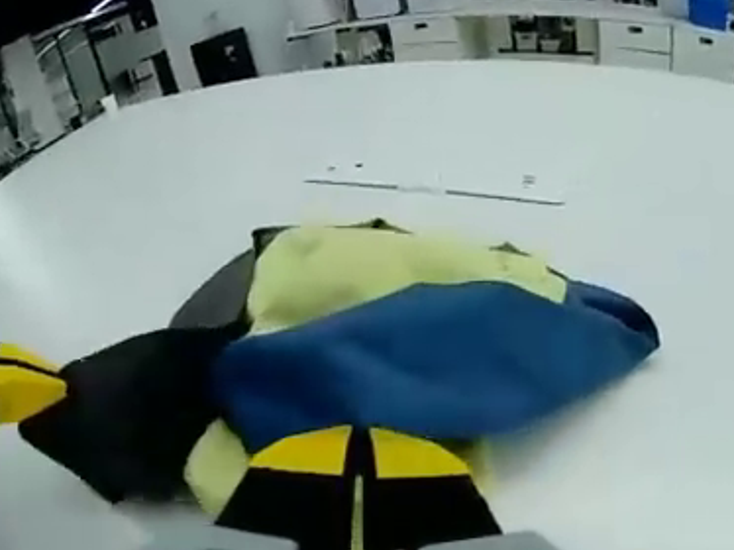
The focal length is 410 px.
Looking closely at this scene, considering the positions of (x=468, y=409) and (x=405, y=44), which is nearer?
(x=468, y=409)

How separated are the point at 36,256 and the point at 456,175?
0.608 meters

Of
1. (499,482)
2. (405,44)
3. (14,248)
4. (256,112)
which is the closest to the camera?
(499,482)

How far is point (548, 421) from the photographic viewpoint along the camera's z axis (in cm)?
20.3

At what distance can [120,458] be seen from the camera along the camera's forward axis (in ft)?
0.574

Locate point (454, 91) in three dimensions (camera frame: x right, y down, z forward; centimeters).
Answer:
(15.8, -32.1, 67.0)

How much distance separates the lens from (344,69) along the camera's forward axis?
3.206 feet

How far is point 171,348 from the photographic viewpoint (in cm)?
20.4

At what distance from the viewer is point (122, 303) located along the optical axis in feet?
1.161

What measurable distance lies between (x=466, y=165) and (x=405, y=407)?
1.128 ft

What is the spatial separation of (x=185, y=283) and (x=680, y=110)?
73.0 cm

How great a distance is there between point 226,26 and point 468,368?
9.391ft

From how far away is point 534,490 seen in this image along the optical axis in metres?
0.176

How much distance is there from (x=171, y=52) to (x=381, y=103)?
107.32 inches

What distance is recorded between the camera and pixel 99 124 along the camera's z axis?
1302 mm

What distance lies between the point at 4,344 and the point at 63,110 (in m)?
6.112

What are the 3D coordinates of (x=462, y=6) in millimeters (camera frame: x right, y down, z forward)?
(566, -1519, 1969)

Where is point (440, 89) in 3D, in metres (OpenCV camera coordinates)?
(0.137, -0.336, 0.694)

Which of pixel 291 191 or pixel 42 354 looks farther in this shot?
pixel 291 191

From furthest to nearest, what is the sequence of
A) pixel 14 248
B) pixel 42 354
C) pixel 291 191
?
pixel 14 248
pixel 291 191
pixel 42 354

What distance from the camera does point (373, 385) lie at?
0.165m

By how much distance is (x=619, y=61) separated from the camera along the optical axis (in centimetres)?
158.7

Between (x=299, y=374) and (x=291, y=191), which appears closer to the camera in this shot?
(x=299, y=374)
